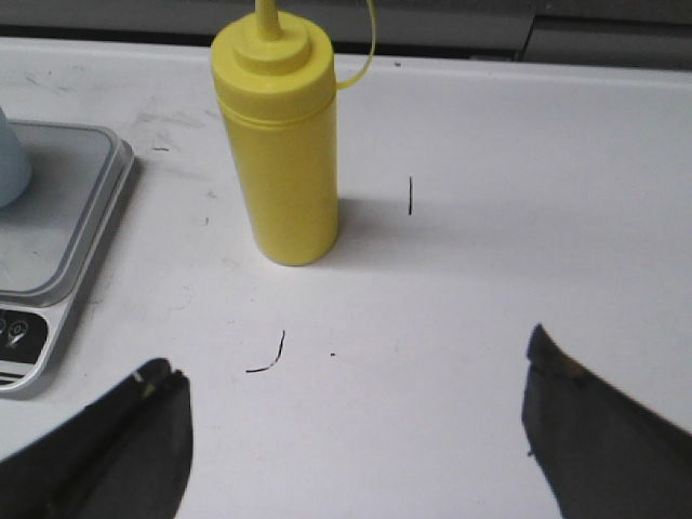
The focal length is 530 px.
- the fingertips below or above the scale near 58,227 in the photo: Below.
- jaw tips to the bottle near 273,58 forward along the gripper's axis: 160 millimeters.
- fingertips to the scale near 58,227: 308 millimeters.
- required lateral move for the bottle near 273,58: Left.
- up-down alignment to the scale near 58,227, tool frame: 42 millimeters down.
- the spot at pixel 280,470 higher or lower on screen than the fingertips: Lower.
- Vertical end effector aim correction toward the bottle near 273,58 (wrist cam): Up.
